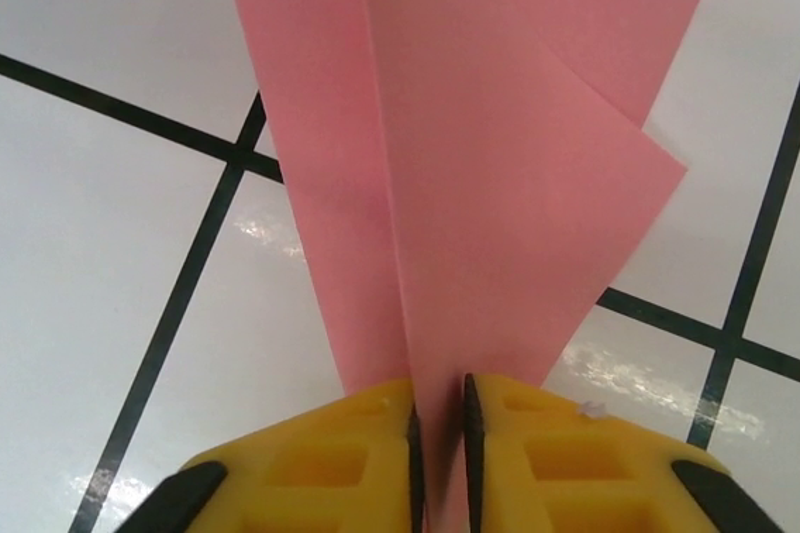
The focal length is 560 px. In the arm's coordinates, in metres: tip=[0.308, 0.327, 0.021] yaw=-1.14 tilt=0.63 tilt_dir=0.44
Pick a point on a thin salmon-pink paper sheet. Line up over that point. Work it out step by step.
Thin salmon-pink paper sheet: at (479, 138)
Spot straight below the gripper: (447, 401)
Offset right in the image ≈ 0.007 m
Offset up in the image ≈ 0.046 m
Image right, in the arm's axes = (cos(yaw), sin(yaw)) = (cos(-1.14), sin(-1.14)) = (0.418, -0.909)
Image up, in the arm's axes = (-sin(yaw), cos(yaw)) = (0.909, 0.418)
Move = offset right × image right + offset up × image up = 0.007 × (0.418, -0.909) + 0.046 × (0.909, 0.418) = (0.045, 0.013) m
Target = tip + move = (0.308, 0.327) + (0.045, 0.013) = (0.353, 0.340) m
Length of the move = √(0.045² + 0.013²) = 0.047 m
Already lined up (within 0.02 m)? 0.047 ≥ 0.02, so no
